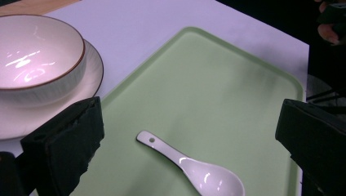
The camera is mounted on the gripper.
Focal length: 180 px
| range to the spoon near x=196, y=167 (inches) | 8.0 |
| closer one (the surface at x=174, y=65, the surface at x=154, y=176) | surface at x=154, y=176 |
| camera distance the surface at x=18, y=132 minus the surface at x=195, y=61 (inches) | -6.0 |
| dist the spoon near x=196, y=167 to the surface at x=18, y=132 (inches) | 7.6 |
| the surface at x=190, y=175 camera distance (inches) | 7.8 |
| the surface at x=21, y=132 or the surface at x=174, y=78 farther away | surface at x=174, y=78 |
